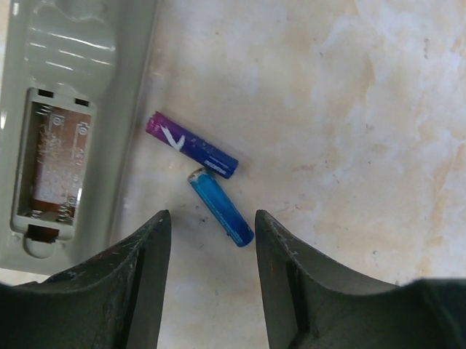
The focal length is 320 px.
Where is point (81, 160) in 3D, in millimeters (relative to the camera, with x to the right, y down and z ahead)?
(-60, -5, 123)

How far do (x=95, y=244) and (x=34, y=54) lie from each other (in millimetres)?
76

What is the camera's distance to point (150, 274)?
9.9 cm

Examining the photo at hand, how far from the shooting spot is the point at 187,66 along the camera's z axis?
136mm

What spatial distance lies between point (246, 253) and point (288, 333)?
8.1 cm

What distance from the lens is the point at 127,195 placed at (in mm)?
145

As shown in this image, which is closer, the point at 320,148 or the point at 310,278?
the point at 310,278

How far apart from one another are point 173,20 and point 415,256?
0.578 feet

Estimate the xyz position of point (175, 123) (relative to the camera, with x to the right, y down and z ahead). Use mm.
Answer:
(-26, -23, 141)

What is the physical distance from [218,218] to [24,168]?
0.082 meters

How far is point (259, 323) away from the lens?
0.570 feet

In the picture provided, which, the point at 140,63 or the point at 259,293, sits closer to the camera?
the point at 140,63

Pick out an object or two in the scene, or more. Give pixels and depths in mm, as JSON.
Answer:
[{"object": "blue battery", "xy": [221, 207], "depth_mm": 145}, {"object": "remote", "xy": [69, 109], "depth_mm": 114}, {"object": "purple battery", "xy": [191, 149], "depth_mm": 135}]

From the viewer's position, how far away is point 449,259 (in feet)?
0.603

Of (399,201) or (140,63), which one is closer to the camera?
(140,63)

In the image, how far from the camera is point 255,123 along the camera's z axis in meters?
0.147

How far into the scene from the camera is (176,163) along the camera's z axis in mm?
145

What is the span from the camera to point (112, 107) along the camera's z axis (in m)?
0.116
